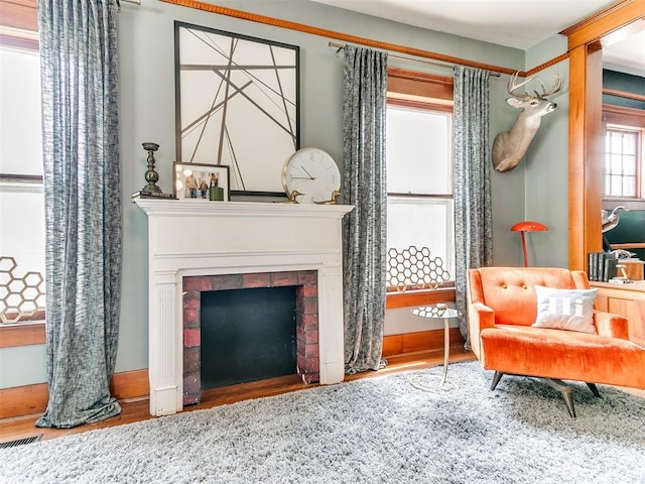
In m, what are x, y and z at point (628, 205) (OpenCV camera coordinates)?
(3.80, -0.46, 4.50)

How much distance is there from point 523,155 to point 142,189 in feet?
11.4

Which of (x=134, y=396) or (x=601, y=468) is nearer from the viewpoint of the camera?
(x=601, y=468)

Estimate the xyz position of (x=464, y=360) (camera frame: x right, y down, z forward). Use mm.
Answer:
(1258, 1052, 3217)

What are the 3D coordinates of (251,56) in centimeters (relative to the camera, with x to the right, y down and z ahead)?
(-54, -141, 276)

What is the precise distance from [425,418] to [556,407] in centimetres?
87

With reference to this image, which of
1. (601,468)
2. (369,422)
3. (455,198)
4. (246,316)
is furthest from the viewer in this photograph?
(455,198)

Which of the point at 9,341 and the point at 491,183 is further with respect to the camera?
the point at 491,183

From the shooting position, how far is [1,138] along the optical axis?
7.52 feet

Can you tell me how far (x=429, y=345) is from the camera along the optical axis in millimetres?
3488

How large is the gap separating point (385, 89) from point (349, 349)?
2228 mm

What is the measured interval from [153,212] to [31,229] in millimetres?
848

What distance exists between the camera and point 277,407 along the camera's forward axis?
2.31 m

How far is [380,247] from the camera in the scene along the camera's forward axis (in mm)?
3104

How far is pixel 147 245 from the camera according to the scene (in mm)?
2543

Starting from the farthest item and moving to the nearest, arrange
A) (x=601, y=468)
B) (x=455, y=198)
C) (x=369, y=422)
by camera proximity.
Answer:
(x=455, y=198) > (x=369, y=422) > (x=601, y=468)

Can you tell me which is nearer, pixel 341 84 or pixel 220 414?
pixel 220 414

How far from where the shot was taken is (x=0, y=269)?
2.28 meters

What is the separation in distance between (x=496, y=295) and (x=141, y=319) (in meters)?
2.62

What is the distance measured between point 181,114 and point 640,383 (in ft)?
11.0

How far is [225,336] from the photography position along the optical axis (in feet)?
8.83

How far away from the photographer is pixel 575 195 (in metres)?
3.35

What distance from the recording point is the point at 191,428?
2.08 m
